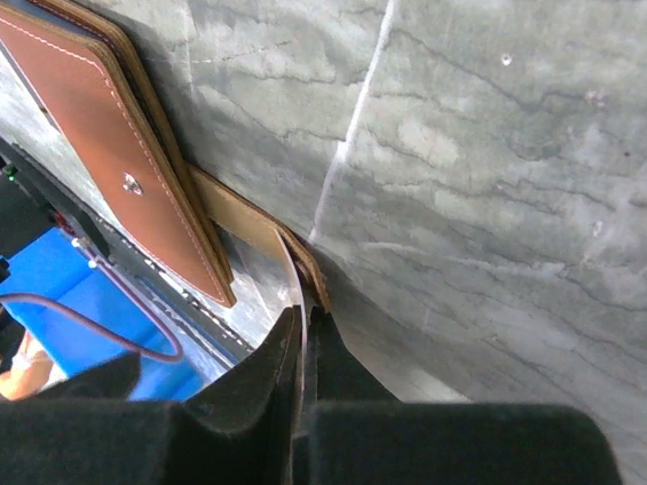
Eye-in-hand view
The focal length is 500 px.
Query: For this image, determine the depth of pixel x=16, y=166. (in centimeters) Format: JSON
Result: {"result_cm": 43.8}
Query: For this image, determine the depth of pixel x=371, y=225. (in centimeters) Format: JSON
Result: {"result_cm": 10.0}
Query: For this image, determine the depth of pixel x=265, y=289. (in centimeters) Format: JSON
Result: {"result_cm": 18.6}
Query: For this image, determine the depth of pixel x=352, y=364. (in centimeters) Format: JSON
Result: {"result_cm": 9.5}
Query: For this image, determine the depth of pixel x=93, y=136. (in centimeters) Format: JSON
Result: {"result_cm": 14.7}
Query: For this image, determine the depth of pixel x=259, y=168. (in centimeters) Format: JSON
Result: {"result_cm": 11.9}
